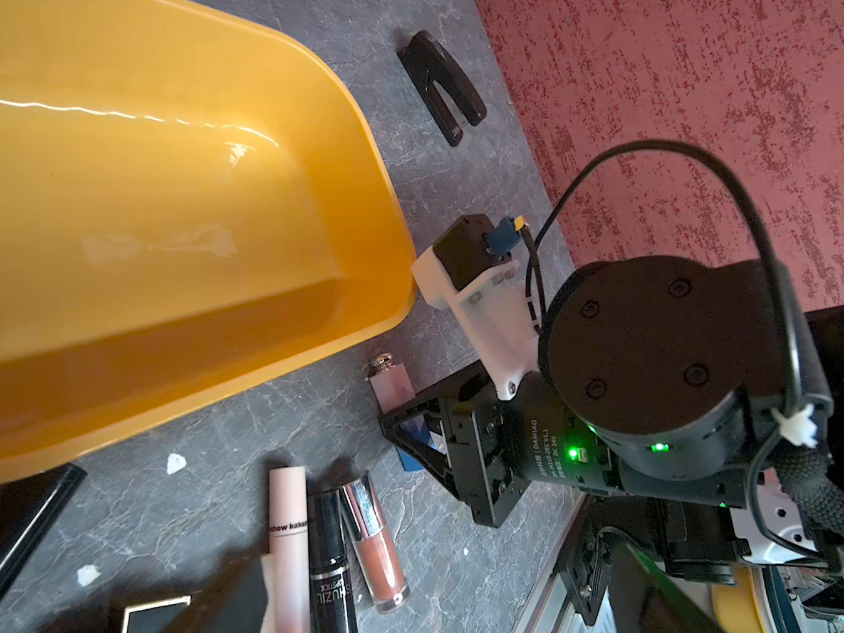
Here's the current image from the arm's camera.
Query: After mirroring the image left-to-right, is the pink gloss tube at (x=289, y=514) on the right or left side?
Result: right
Query: Say the glossy yellow plastic box at (x=135, y=235) is blown rightward. Does it drift toward the edge or the middle of the image?
Result: the middle
